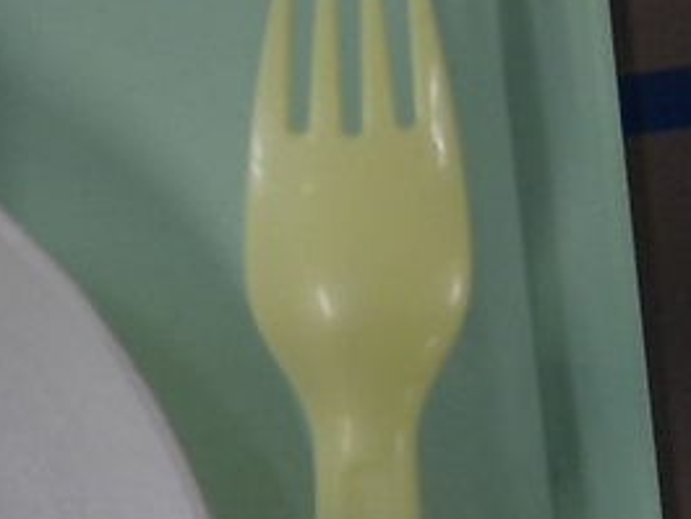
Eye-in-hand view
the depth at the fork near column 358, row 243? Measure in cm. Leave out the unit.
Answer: 16.3
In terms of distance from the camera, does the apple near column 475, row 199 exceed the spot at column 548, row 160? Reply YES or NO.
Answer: apple not visible
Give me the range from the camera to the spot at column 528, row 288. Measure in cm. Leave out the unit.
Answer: 20.2
